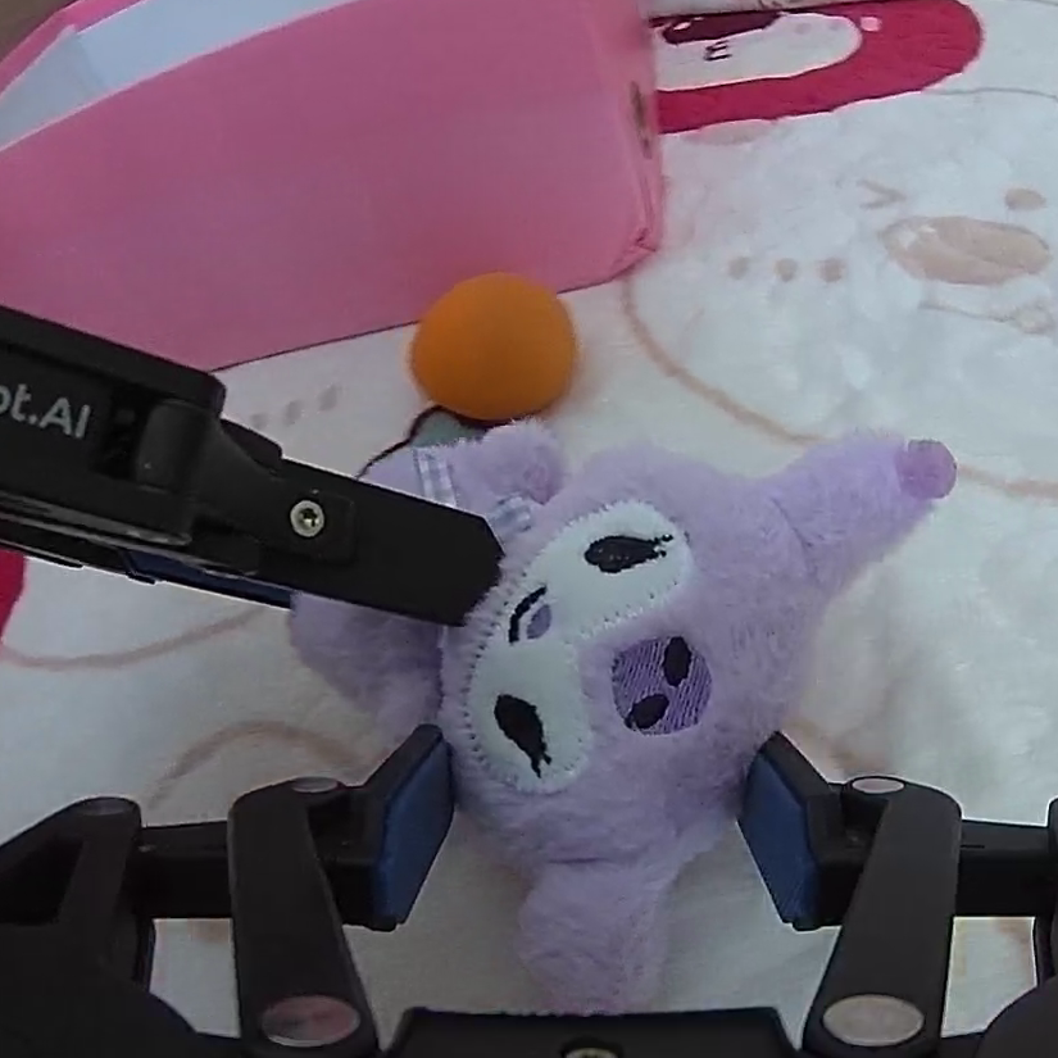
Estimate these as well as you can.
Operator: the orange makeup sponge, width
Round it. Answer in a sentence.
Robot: The orange makeup sponge measures 0.04 m across.
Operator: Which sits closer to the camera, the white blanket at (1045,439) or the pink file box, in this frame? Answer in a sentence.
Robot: Comparing the white blanket with the pink file box, the nearer to the camera is the white blanket.
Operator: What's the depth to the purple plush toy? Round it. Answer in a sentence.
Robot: The purple plush toy appears at a camera distance of 0.13 m.
